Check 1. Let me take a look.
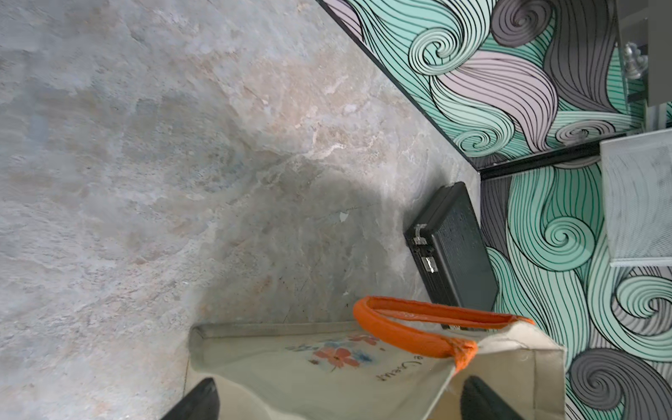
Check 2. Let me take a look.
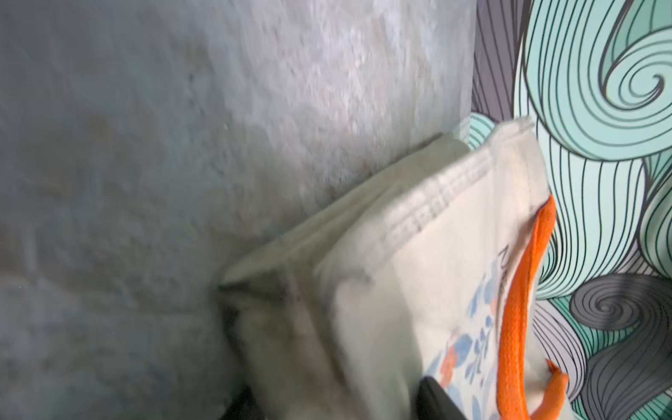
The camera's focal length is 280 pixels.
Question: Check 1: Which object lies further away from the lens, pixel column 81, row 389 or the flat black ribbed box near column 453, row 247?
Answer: The flat black ribbed box near column 453, row 247

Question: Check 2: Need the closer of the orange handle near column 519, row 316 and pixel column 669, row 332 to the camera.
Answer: The orange handle near column 519, row 316

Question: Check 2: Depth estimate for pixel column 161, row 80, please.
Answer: 6.4 cm

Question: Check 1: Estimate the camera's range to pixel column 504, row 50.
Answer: 56.2 cm

